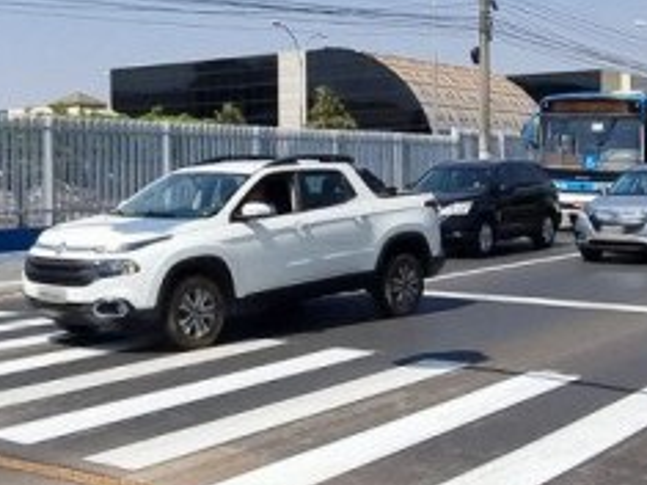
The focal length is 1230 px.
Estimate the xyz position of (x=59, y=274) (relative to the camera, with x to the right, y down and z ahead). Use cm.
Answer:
(-248, 30, 1142)

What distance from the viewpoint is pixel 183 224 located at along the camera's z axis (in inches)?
461

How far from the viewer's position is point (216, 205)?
1224cm

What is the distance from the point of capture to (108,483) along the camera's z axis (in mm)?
6889

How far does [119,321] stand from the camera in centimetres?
1108

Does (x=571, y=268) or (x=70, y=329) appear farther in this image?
(x=571, y=268)

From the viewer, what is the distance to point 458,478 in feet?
23.4

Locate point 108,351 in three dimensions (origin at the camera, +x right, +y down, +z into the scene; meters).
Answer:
(-2.02, 1.02, 11.48)

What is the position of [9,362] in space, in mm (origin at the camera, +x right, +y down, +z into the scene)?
(-2829, 1081, 10954)

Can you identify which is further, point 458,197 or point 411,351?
point 458,197

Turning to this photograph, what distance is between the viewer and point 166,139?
87.0 feet

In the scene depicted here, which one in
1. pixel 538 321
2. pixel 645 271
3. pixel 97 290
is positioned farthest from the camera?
pixel 645 271

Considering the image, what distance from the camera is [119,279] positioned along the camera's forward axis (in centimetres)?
1106

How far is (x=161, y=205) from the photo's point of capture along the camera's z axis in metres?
12.6

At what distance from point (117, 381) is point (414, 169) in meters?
26.0

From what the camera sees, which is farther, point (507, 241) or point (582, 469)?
point (507, 241)

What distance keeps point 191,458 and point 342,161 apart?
22.1 feet

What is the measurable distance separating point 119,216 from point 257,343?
6.28 ft

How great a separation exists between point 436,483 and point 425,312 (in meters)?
7.65

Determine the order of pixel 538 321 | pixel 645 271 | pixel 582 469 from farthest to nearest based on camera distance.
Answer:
pixel 645 271 → pixel 538 321 → pixel 582 469

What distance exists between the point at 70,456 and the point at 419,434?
2.30m

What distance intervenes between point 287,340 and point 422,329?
1.66m

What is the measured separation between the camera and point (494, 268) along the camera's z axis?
20509mm
